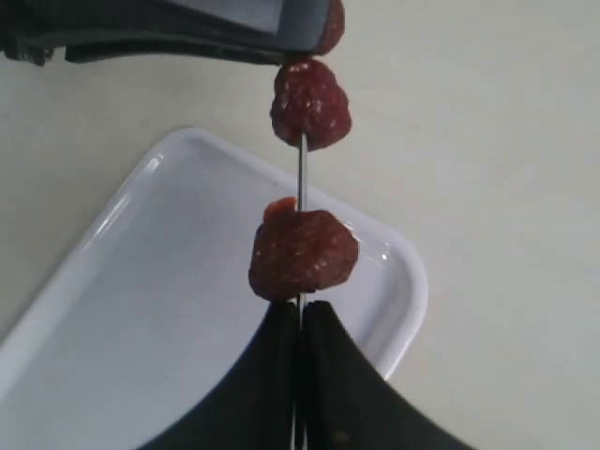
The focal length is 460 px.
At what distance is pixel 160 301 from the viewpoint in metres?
0.243

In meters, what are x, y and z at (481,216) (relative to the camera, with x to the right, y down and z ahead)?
(0.077, 0.004, 0.195)

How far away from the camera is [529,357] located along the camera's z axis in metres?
0.168

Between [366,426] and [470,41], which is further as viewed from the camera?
[470,41]

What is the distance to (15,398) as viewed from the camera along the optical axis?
0.846ft

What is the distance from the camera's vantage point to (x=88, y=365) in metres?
0.246

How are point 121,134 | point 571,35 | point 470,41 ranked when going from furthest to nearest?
point 121,134 > point 470,41 > point 571,35

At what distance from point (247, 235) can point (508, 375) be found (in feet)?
0.431

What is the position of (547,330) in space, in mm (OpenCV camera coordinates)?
(90, 45, 169)

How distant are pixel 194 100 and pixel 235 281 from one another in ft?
0.435

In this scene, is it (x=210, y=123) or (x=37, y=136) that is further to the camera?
(x=37, y=136)

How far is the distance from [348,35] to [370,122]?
64 millimetres

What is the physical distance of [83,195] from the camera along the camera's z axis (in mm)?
308

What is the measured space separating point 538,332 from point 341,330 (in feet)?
0.352

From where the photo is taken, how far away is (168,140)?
0.283m

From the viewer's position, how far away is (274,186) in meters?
0.241

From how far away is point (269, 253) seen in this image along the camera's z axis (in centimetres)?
10.4

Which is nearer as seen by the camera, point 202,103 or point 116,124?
point 202,103

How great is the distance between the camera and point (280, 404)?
72 millimetres

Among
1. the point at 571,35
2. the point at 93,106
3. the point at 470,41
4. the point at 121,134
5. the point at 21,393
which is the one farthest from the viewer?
the point at 93,106

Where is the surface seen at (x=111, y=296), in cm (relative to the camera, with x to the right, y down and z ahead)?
(-10.4, 5.0, 25.8)

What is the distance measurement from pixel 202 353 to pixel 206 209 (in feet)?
0.252

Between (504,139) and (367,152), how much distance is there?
62mm
